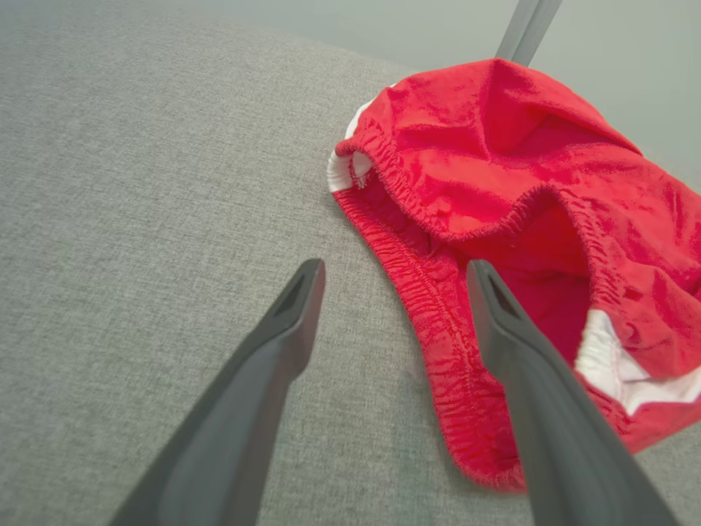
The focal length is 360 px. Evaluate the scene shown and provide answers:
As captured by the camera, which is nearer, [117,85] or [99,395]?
[99,395]

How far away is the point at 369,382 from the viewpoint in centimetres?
13.2

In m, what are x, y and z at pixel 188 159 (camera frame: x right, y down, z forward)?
(-0.079, -0.051, 0.184)

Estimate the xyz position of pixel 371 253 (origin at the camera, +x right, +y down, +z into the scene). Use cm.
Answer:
(1.0, -0.4, 16.8)

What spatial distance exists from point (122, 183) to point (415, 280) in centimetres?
13.6

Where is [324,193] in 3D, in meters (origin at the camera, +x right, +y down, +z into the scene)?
(-0.013, -0.035, 0.186)

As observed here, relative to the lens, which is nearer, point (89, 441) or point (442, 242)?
point (89, 441)

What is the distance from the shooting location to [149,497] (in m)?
0.056

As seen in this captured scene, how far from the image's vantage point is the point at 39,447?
0.349 ft

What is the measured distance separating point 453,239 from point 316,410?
0.289 ft

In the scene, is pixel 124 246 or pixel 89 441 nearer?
pixel 89 441

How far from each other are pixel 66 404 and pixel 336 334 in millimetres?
85

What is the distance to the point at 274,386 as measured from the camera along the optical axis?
77 mm

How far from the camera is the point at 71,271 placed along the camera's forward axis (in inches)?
5.45

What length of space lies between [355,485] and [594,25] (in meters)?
0.748

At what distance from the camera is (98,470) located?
0.347 ft

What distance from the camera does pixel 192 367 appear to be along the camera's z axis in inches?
4.97

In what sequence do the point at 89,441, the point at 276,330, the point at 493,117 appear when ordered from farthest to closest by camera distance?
the point at 493,117
the point at 89,441
the point at 276,330

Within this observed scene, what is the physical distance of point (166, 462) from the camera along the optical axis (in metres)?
0.060

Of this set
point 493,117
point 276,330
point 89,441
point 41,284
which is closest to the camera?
point 276,330

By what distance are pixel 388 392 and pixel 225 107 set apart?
0.611 feet

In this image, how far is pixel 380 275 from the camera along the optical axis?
0.528 ft

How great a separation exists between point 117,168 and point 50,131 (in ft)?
0.142
